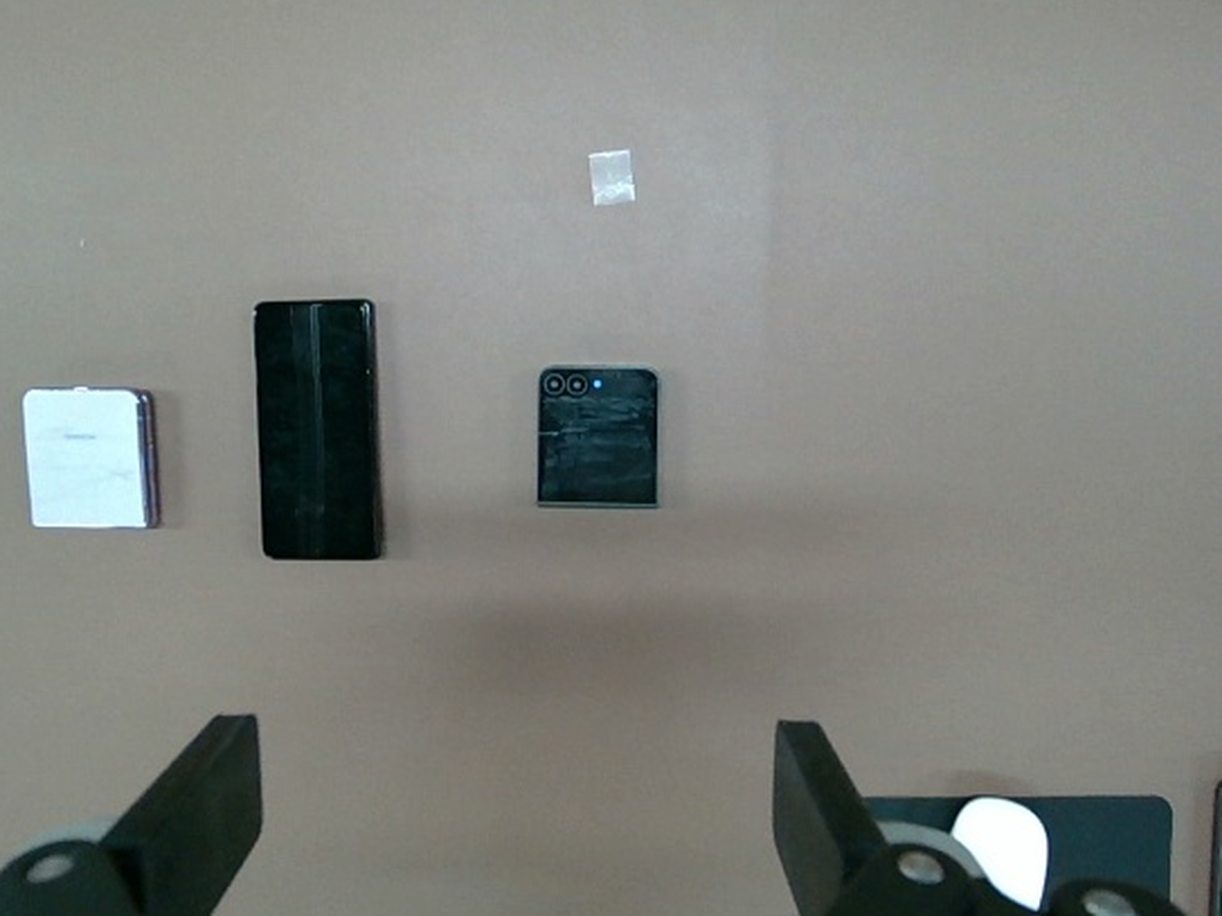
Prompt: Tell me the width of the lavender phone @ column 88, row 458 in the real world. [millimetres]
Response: 80

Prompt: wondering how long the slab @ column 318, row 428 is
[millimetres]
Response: 156

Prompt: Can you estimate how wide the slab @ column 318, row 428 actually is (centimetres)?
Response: 7.3

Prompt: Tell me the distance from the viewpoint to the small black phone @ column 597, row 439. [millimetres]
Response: 519

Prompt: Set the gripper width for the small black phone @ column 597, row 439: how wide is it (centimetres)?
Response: 7.1

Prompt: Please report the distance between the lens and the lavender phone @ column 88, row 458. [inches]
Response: 20.8

